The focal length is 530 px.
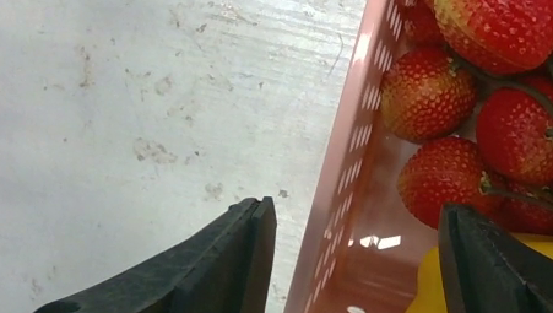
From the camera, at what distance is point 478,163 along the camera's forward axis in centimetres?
18.3

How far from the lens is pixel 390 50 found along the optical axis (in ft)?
0.635

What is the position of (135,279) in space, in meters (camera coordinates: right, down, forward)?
(-0.023, 0.020, 0.093)

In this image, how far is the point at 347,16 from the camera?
0.241 meters

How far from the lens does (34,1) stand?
27.5cm

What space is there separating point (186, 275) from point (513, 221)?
0.439 feet

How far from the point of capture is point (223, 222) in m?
0.124

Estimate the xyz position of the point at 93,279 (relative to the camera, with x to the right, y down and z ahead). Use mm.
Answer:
(-88, 60, 282)

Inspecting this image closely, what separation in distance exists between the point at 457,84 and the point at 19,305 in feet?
0.795

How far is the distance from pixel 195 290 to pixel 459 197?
0.122m

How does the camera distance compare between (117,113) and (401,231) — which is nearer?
(401,231)

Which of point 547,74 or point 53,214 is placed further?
point 53,214

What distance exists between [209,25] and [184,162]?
0.066m

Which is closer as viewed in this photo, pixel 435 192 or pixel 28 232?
pixel 435 192

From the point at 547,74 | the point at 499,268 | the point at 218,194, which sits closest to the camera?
the point at 499,268

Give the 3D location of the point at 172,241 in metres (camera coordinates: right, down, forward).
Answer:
(-0.049, 0.041, 0.270)

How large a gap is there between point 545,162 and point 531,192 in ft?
0.051

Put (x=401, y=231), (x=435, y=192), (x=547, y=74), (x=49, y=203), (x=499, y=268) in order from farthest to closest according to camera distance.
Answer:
(x=49, y=203) → (x=401, y=231) → (x=435, y=192) → (x=547, y=74) → (x=499, y=268)

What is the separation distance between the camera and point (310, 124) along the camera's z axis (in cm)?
24.9

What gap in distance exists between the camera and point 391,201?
0.792ft

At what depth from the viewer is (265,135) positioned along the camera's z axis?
0.255 m

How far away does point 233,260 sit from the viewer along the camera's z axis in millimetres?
110

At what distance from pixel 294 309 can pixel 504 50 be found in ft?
0.346
